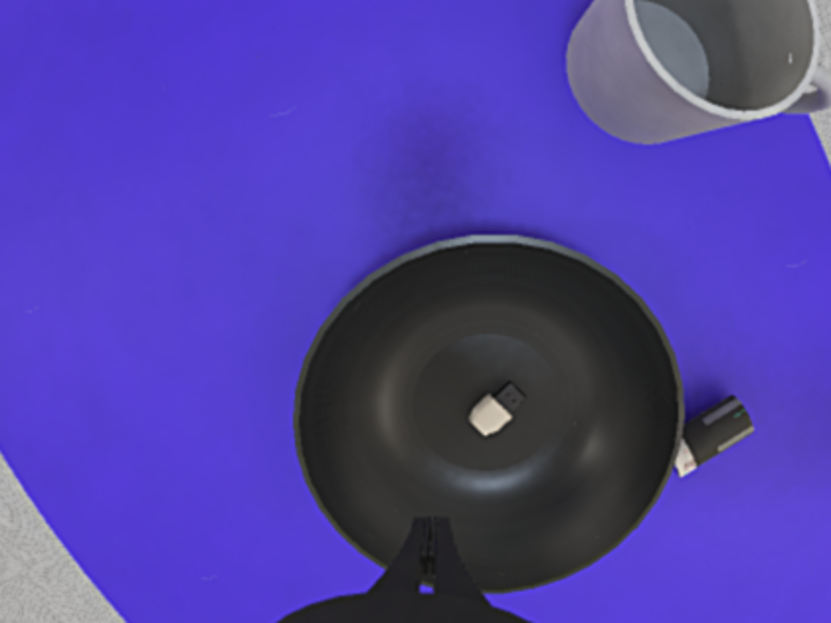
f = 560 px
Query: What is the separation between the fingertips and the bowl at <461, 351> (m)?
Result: 0.124 m
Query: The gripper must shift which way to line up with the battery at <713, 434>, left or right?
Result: Right
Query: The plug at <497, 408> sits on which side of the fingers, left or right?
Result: Right
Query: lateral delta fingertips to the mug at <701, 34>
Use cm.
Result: Right by 13.7 cm
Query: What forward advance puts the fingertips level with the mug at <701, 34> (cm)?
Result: 11.4 cm
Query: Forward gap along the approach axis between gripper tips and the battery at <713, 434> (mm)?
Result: 103 mm
